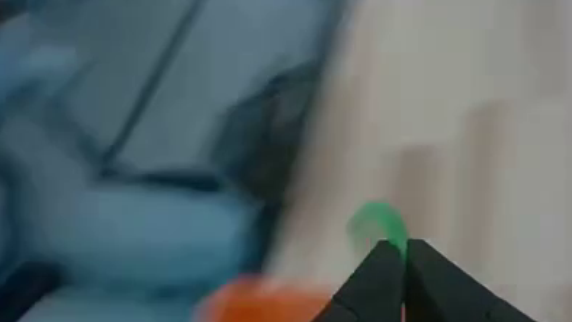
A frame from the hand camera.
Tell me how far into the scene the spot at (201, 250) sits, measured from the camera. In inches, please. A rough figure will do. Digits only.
12
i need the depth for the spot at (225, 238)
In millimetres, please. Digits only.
286
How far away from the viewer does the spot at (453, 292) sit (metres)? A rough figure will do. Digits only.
0.07
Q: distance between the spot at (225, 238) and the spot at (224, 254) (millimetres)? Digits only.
10
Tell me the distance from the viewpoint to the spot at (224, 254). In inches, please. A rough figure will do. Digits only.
11
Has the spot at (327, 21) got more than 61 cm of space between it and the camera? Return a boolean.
false
